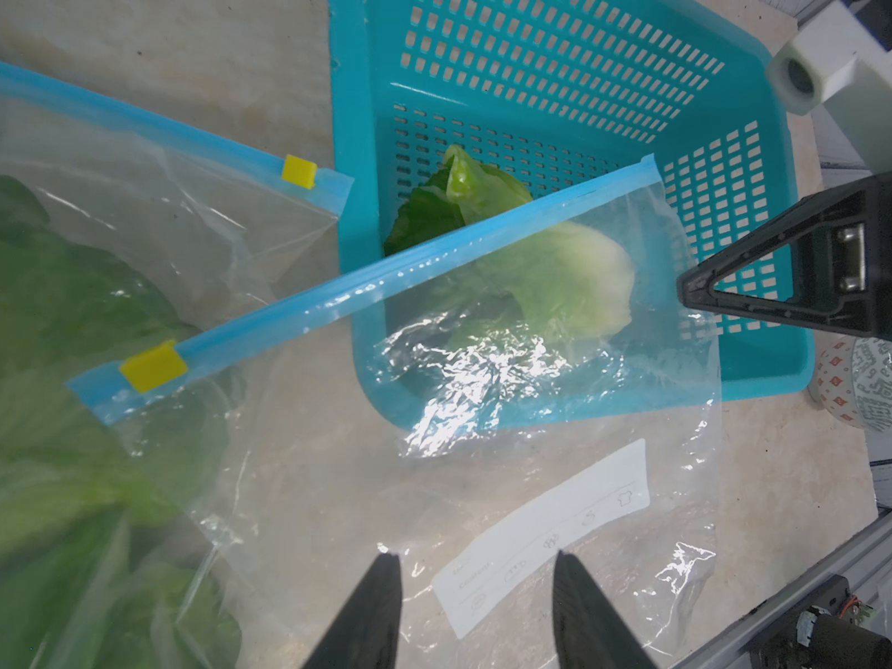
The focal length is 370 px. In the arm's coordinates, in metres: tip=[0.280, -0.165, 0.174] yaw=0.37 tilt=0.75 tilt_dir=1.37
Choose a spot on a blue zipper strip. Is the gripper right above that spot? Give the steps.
Blue zipper strip: pixel (382, 278)
Where the gripper would land: (354, 474)
Offset right in the image ≈ -0.013 m (measured parallel to the ground, though from here the point appears right of the landing spot)
Offset up in the image ≈ 0.081 m
Image right, in the arm's axes = (cos(yaw), sin(yaw)) = (cos(0.37), sin(0.37)) = (0.932, 0.362)
Image up, in the arm's axes = (-sin(yaw), cos(yaw)) = (-0.362, 0.932)
Move = offset right · image right + offset up · image up = -0.013 · (0.932, 0.362) + 0.081 · (-0.362, 0.932) = (-0.041, 0.071) m
Goal = tip + move = (0.280, -0.165) + (-0.041, 0.071) = (0.239, -0.094) m
Length of the move = √((-0.041)² + 0.071²) = 0.082 m
Lined up (within 0.02 m)? 0.082 ≥ 0.02, so no
